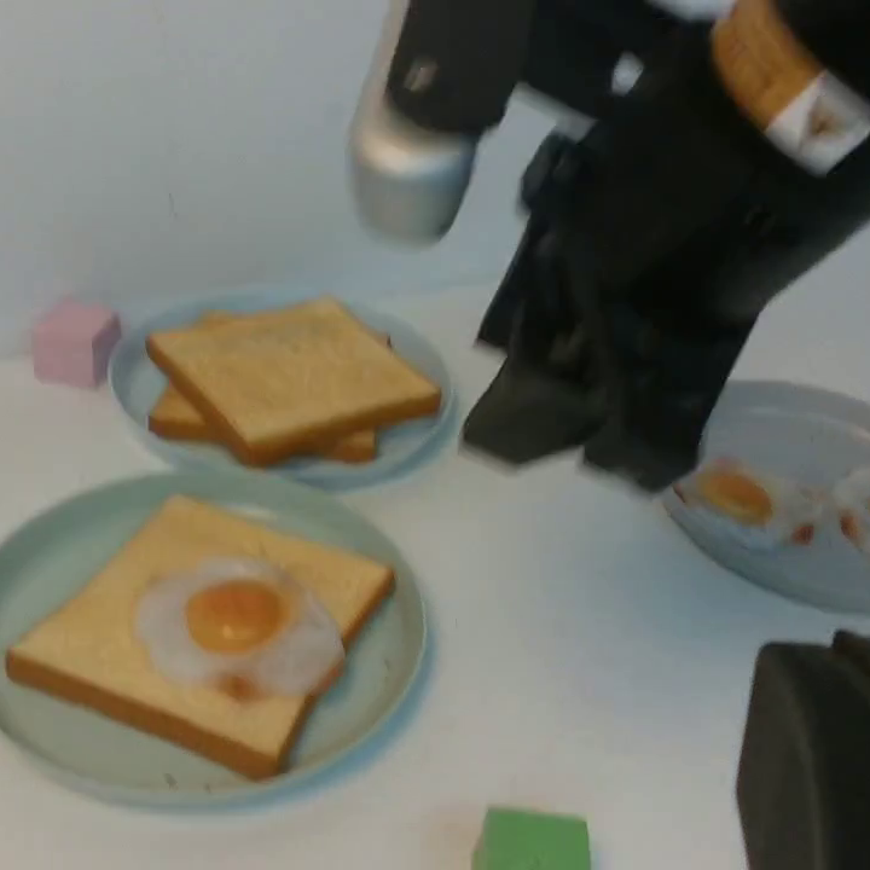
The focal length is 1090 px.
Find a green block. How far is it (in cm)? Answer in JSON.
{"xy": [532, 839], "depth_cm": 37.5}
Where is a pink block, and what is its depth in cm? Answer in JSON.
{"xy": [75, 340], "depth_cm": 59.6}
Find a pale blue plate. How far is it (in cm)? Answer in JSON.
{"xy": [137, 387], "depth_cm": 60.9}
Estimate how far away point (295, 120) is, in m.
0.618
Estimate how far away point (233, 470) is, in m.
0.530
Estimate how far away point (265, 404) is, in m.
0.557
